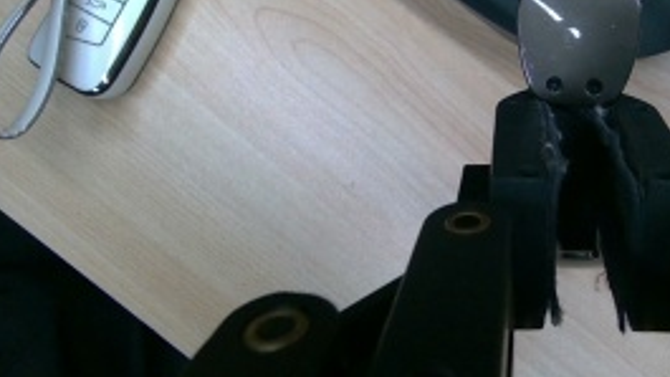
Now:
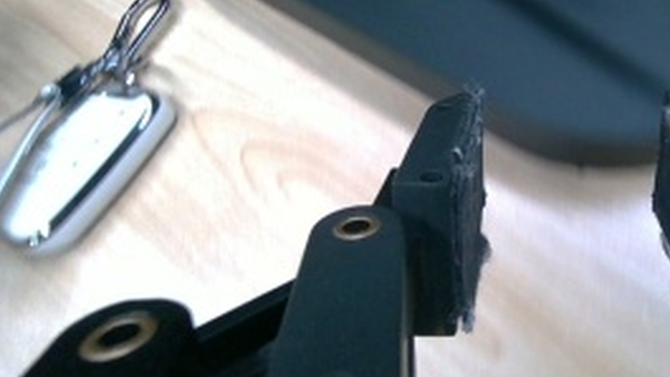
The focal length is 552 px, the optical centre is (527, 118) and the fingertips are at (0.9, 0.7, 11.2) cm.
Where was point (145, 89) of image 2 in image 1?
out of view
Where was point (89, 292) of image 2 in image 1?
[152, 129]
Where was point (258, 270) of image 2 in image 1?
[285, 121]
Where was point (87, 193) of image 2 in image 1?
[129, 50]
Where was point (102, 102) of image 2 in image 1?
out of view
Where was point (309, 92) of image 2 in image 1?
out of view
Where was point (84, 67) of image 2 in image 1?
out of view
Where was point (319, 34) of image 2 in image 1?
out of view
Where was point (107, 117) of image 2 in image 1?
out of view
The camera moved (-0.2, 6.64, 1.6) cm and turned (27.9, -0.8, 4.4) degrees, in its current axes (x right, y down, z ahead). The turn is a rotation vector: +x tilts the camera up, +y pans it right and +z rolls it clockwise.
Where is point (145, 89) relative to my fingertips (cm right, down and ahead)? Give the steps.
Same point in image 1: out of view, so can't triangulate
Depth: about 21.0 cm
Right of the camera: about -14.7 cm
Down from the camera: about -1.1 cm
From the fingertips = (right, down, depth) - fingertips = (-14.7, -1.1, 21.0) - (0.9, 0.7, 11.2) = (-15.6, -1.8, 9.8) cm
Is that point where the fingertips would close? no
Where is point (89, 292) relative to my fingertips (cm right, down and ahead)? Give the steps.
Same point in image 1: (152, 129)
Lens distortion: small
Without the rotation = (152, 129) rotated by (-27.9, 0.8, -4.4) degrees = (119, 458)
Disparity in y = 458 - 292 = 166 px
Pixels from centre = 458 - 118 = 340 px
Depth = (focal length * move down - pixels from centre * move ahead) / disparity = (552 * 6.64 - 340 * 1.6) / 166 = (3665.28 - 544) / 166 = 3121.28 / 166 = 18.8 cm
Right of the camera: about -15.1 cm
Down from the camera: about 6.0 cm
From the fingertips = (right, down, depth) - fingertips = (-15.1, 6.0, 18.8) - (0.9, 0.7, 11.2) = (-16.0, 5.3, 7.6) cm
Is that point where the fingertips would close? no
